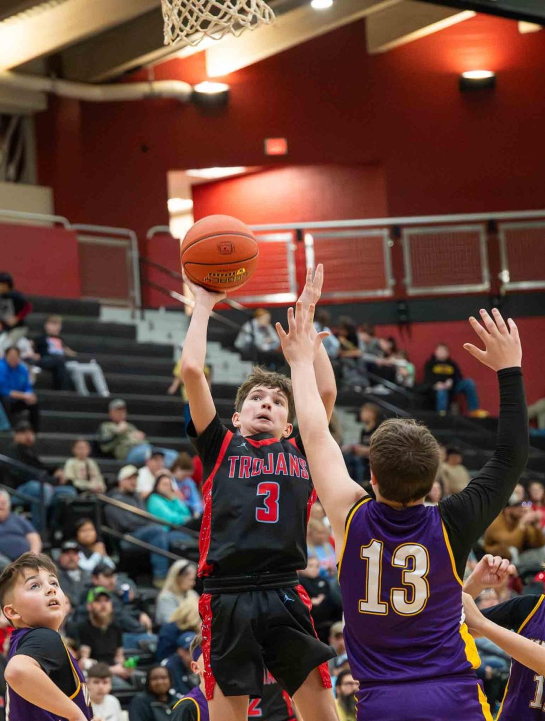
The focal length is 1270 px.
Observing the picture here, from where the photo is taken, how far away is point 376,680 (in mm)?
3836

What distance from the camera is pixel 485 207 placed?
21703 millimetres

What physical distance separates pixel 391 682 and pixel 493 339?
1.11 metres

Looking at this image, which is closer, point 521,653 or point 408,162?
point 521,653

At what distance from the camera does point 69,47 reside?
21.1 m

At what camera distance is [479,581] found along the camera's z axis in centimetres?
415

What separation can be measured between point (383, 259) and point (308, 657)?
49.6 ft

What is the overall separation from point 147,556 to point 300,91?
11.7 m

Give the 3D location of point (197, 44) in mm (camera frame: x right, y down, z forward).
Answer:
(-496, -2080, 8359)

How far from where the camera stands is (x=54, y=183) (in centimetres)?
2117

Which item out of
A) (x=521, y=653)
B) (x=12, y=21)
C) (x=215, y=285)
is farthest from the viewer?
(x=12, y=21)

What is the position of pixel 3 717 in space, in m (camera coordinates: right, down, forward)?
(-1.81, 2.40, 8.55)

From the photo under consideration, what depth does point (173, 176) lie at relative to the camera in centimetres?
2309

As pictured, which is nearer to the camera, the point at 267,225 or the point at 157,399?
the point at 157,399

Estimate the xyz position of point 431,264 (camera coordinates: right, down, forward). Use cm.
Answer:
(248, -150, 1986)

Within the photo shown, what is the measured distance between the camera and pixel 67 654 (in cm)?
491

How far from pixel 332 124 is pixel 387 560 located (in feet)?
61.3

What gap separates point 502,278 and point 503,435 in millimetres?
16129

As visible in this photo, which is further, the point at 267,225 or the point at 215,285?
the point at 267,225

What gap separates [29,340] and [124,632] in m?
5.66

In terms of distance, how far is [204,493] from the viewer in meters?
5.23

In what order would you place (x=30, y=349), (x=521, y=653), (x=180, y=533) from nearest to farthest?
(x=521, y=653) < (x=180, y=533) < (x=30, y=349)

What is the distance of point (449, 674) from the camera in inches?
152
